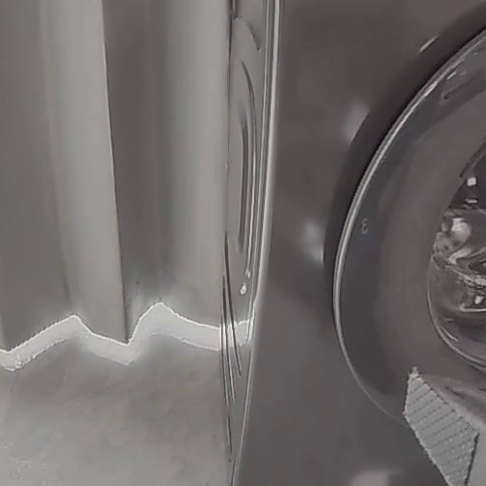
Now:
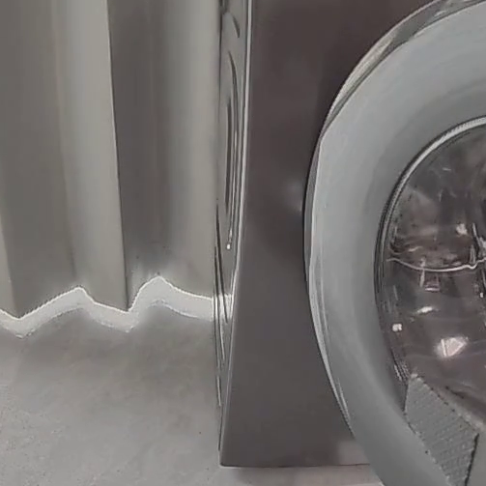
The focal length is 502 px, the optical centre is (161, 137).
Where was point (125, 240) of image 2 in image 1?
[123, 264]
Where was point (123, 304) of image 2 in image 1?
[121, 335]
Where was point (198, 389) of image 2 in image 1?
[205, 433]
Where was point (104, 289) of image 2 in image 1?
[101, 318]
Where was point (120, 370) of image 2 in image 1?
[119, 410]
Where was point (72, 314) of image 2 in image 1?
[67, 345]
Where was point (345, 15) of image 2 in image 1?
[393, 26]
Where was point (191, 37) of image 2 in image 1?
[197, 44]
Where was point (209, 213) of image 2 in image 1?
[216, 238]
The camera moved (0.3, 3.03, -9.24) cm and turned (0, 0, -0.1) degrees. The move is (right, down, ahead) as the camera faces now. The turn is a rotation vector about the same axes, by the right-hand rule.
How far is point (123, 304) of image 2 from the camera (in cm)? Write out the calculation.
In image 1: (121, 335)
Lens distortion: too large to triangulate
Estimated depth ≈ 101.0 cm
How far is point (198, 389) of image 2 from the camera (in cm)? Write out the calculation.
In image 1: (205, 433)
Lens distortion: too large to triangulate
Estimated depth ≈ 83.1 cm
